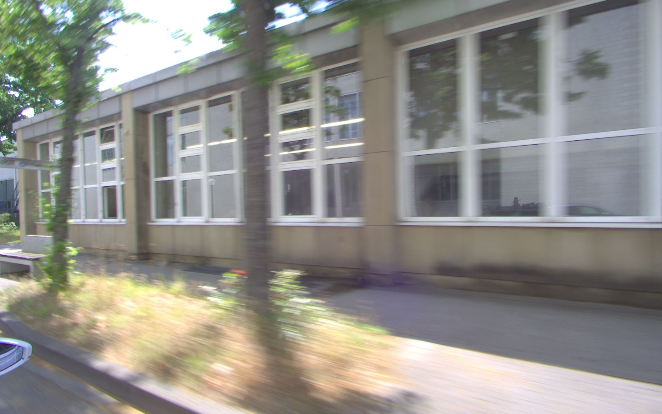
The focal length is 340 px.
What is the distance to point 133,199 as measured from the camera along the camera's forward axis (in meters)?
9.74

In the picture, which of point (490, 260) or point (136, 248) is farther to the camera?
point (136, 248)

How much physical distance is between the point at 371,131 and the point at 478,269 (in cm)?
287

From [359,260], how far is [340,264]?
17.3 inches

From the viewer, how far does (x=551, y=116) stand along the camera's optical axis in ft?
16.7

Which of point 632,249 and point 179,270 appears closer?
point 632,249

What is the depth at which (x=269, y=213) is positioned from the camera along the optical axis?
133 inches

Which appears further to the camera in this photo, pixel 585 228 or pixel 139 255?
pixel 139 255

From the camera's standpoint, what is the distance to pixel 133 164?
969 cm

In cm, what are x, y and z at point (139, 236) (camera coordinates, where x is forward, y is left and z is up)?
(978, 555, -64)

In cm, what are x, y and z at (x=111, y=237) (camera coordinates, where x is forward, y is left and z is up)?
(1102, 714, -76)

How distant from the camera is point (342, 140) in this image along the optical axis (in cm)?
1409

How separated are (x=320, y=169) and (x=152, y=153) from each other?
597 cm

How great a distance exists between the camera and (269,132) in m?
3.37

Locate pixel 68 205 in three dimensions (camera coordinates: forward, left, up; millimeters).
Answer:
(5623, 4370, 134)

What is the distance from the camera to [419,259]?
5975 mm

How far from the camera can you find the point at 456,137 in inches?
240

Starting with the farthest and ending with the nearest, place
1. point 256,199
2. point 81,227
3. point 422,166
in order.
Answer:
point 81,227, point 422,166, point 256,199

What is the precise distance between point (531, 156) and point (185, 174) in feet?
27.2

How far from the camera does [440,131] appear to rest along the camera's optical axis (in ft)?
20.5

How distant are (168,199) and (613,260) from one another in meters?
10.9

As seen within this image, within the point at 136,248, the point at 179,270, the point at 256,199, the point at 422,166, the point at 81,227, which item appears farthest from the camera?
the point at 81,227

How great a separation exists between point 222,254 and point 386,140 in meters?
4.99
